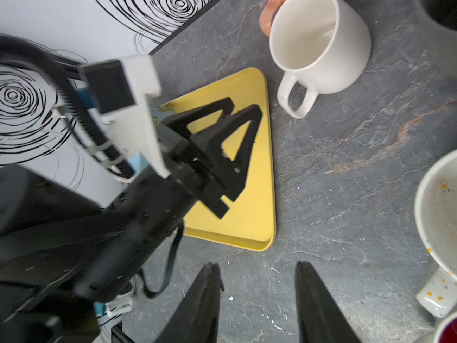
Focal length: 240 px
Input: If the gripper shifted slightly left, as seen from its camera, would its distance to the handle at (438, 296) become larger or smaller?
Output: Larger
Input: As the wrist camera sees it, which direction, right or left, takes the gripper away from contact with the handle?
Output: Left
